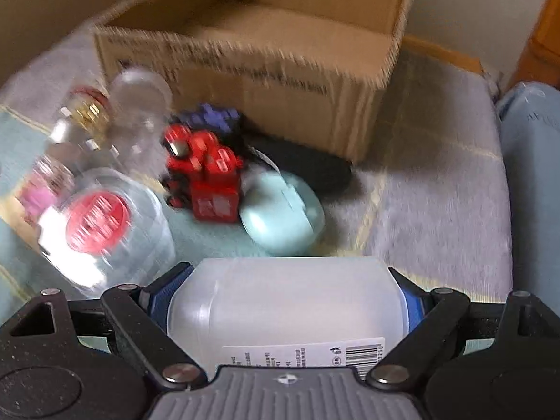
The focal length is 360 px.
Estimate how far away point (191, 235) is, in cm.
23.0
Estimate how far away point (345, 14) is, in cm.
41.7
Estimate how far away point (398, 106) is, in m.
0.338
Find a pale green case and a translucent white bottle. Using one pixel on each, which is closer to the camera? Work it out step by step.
Pale green case: at (285, 213), depth ≈ 22.0 cm
Translucent white bottle: at (287, 304), depth ≈ 10.5 cm
Depths: 10.5 < 22.0
Closer: translucent white bottle
